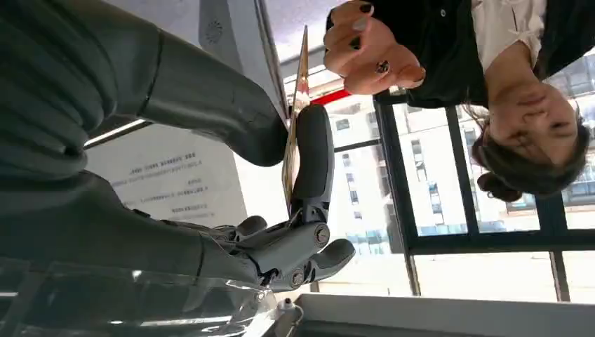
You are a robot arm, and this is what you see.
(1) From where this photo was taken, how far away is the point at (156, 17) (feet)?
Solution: Looks like 6.5 feet.
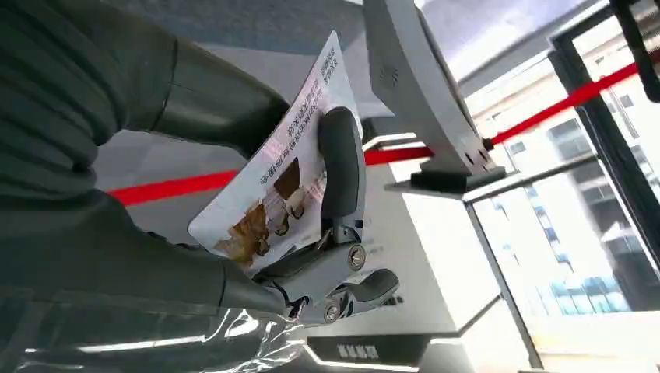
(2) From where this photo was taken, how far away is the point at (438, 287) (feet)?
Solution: Looks like 9.7 feet.
